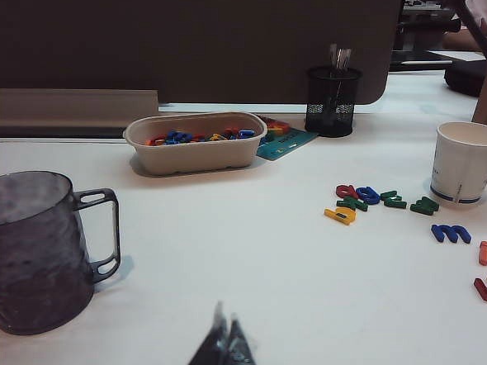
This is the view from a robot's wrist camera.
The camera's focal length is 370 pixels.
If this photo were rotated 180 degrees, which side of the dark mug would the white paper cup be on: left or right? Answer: left
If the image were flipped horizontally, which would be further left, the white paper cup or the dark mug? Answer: the white paper cup
